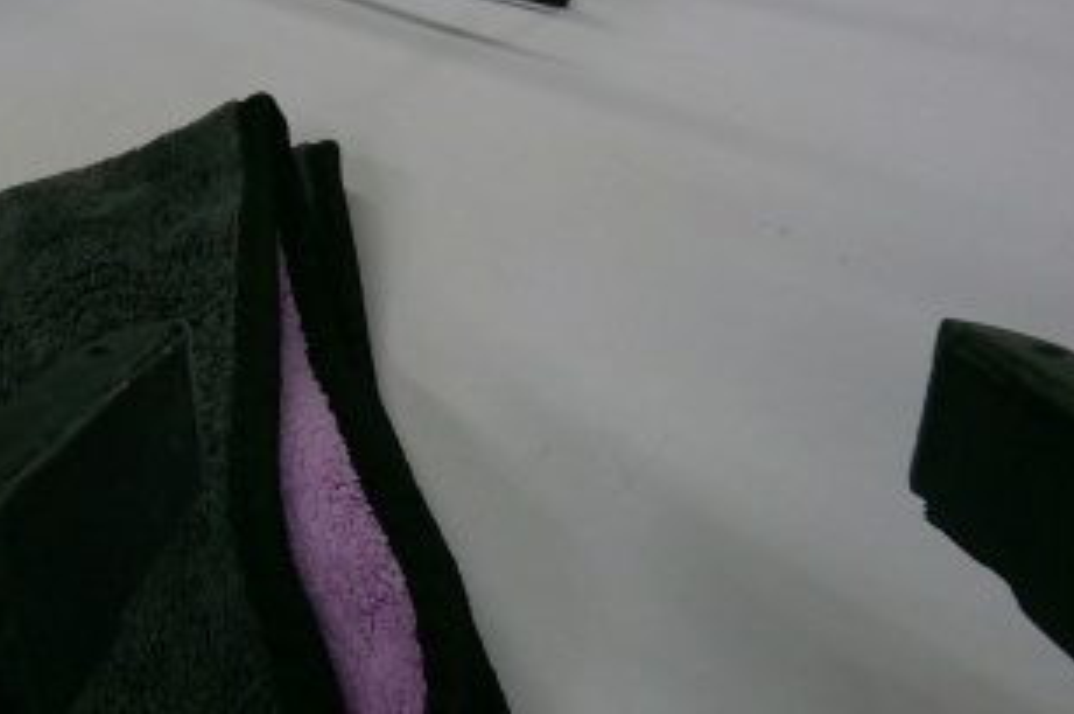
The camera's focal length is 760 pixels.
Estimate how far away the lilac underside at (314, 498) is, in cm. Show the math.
Actual size: about 1.5 cm
Endpoints: (283, 510), (359, 483)
Size in the image = sqrt((359 - 283)^2 + (510 - 483)^2) = 81 px
Distance = focal length * actual size / size in the image = 760 * 1.5 / 81 = 14.1 cm
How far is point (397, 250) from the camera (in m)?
0.21
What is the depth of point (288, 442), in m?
0.15
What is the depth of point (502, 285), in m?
0.19
